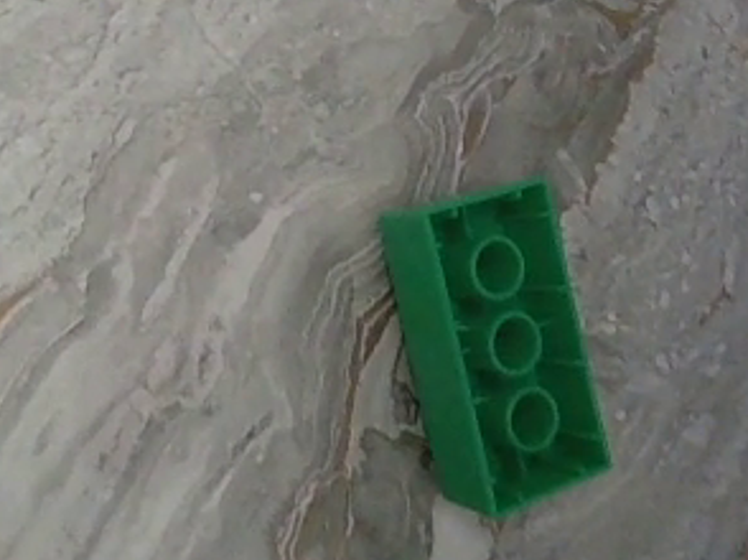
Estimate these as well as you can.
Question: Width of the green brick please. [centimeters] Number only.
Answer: 3.7

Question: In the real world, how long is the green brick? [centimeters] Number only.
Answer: 6.3

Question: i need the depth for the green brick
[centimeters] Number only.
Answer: 21.1

